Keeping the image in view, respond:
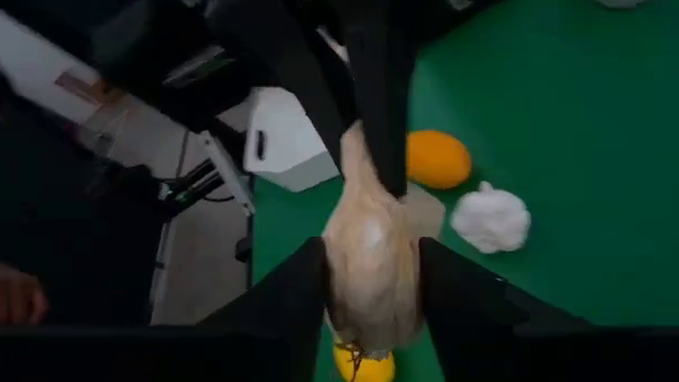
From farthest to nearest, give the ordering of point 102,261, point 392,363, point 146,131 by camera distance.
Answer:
1. point 146,131
2. point 102,261
3. point 392,363

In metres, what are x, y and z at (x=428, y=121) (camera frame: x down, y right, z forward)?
(-0.084, 0.108, 0.435)

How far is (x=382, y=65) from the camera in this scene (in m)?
0.10

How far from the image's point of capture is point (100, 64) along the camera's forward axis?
0.14 meters

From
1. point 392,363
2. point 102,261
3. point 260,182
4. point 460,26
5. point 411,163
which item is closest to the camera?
point 392,363

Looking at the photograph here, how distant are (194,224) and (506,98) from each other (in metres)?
2.33

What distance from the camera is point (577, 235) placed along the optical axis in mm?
288

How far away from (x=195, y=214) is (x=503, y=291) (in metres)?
2.58

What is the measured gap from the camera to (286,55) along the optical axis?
0.386 ft

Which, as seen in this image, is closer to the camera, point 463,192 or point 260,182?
point 463,192

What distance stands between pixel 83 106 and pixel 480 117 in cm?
443.7

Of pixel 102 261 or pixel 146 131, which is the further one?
pixel 146 131

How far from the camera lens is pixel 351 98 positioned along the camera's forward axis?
12.6cm

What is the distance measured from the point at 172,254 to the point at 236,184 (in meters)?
2.10

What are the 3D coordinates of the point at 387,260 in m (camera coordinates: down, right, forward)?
(0.019, 0.013, 0.096)

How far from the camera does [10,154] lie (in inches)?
70.80

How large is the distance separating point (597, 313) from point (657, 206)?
0.09 m

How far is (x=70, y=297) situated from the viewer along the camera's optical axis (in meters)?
1.81

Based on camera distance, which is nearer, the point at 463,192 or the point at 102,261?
the point at 463,192

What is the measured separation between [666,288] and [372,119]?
0.881ft

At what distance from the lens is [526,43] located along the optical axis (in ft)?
1.31

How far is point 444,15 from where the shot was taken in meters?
0.47

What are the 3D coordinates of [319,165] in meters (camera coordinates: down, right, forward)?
(-0.032, -0.025, 0.458)
